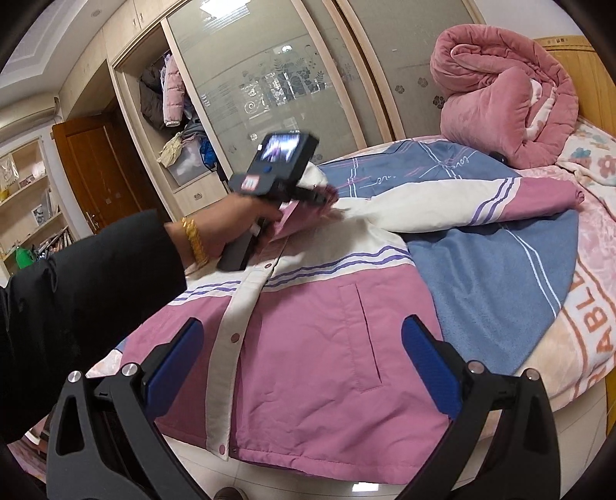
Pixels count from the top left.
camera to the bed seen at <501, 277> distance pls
Roughly 8.7 inches.
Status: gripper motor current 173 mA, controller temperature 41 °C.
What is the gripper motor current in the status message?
173 mA
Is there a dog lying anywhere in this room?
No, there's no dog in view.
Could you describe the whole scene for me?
This is a bedroom where a pink and white jacket with purple stripes is spread out over a bed. An arm in a black sleeve, with a gold-coloured bracelet, reaches in holding a dark device with a small screen. Behind are a wardrobe with sliding doors, a wooden door and some shelves, and a thick pink quilt is rolled up on the bed.
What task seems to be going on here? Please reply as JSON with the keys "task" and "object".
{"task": "handling or folding a garment laid out on a bed", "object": "jacket"}
